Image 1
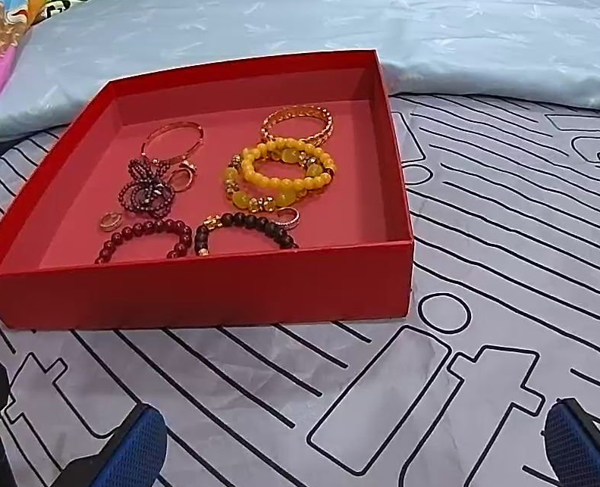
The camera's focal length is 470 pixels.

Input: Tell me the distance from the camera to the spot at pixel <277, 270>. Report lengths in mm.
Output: Looks like 197 millimeters.
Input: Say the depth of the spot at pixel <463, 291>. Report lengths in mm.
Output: Close to 227 millimeters.
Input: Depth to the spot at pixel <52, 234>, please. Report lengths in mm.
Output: 301 millimeters from the camera.
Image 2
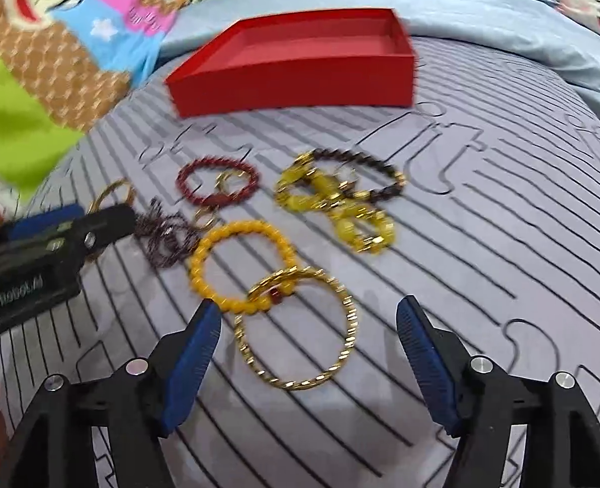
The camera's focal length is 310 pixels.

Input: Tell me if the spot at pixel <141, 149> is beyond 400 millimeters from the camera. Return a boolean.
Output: False
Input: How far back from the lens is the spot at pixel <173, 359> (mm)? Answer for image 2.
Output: Estimated at 80 millimeters.
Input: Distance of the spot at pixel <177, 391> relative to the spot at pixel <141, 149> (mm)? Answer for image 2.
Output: That's roughly 271 millimeters.
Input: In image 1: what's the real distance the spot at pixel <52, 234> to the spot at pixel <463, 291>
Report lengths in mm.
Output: Somewhere around 271 millimeters.
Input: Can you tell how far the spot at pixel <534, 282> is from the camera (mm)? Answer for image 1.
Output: Close to 225 millimeters.
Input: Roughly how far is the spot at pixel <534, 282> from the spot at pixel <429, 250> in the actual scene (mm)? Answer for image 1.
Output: About 61 millimeters.
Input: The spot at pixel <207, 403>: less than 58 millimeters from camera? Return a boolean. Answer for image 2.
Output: False
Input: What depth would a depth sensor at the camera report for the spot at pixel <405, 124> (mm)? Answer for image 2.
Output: About 230 millimeters.
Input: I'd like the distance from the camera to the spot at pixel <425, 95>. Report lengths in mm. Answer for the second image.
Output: The spot at pixel <425, 95> sits about 257 millimeters away.
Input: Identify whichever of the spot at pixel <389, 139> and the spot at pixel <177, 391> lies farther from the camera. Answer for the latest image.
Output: The spot at pixel <389, 139>.
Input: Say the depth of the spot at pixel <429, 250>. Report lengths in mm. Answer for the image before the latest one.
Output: Somewhere near 252 millimeters.
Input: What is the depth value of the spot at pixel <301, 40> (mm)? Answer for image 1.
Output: 429 millimeters.
